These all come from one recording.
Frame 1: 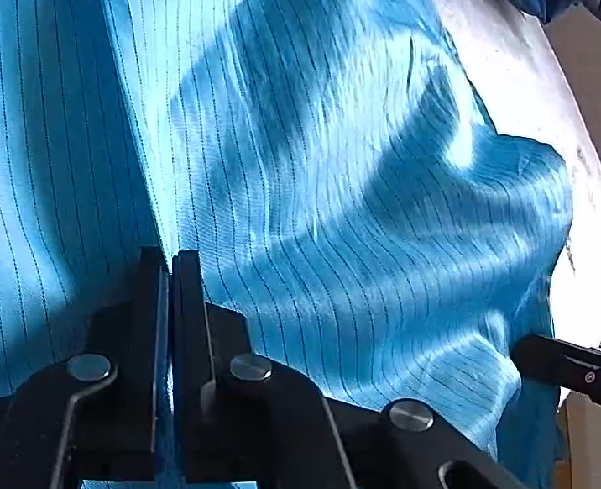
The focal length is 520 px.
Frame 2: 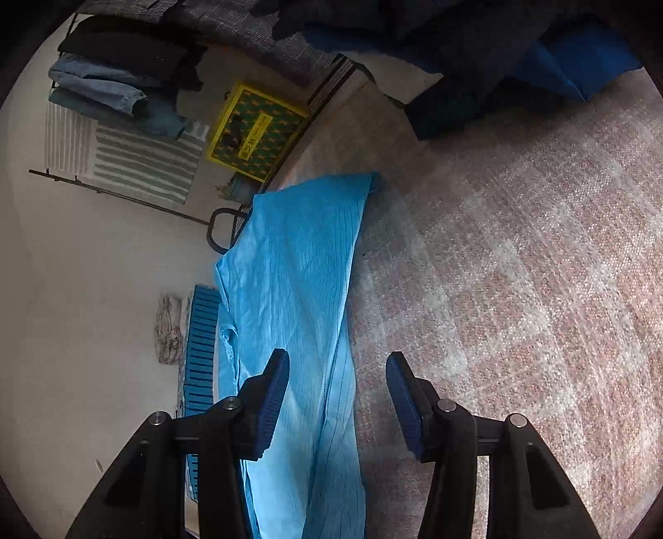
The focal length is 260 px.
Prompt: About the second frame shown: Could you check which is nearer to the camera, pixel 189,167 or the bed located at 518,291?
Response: The bed located at 518,291

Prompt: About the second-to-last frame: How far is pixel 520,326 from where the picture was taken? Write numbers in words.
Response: Nine inches

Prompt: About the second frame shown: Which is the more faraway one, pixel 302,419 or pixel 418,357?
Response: Pixel 302,419

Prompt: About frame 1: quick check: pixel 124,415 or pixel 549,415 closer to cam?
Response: Pixel 124,415

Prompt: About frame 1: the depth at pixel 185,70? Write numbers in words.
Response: Six inches

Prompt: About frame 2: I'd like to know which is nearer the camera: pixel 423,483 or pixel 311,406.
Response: Pixel 423,483

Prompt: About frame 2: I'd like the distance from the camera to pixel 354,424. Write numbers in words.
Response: Six inches

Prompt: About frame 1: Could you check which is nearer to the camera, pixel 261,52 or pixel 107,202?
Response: Pixel 107,202

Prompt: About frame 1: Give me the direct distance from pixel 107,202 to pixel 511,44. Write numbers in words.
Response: Seventeen inches

